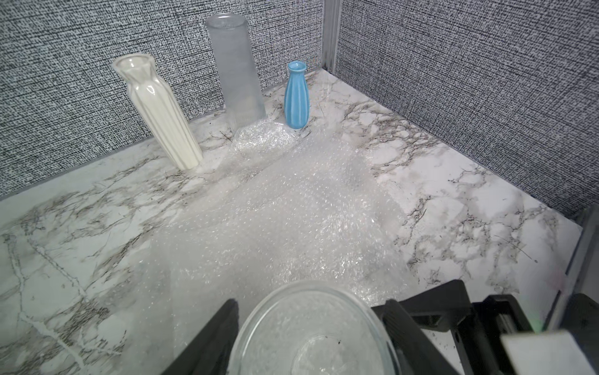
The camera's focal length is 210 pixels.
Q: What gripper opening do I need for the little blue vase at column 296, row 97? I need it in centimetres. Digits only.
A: 5.2
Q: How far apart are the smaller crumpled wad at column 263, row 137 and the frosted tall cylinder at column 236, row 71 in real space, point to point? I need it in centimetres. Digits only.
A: 12.9
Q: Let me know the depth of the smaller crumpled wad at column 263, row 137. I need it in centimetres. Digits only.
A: 46.9
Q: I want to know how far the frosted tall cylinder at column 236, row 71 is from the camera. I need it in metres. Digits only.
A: 0.392
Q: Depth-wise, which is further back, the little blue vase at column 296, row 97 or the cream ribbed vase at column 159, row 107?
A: little blue vase
